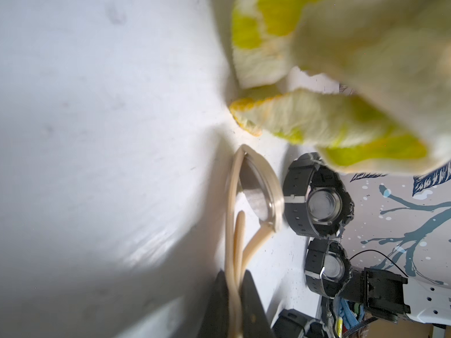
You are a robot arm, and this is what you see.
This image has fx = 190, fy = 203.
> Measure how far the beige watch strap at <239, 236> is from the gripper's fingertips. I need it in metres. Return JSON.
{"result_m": 0.024}
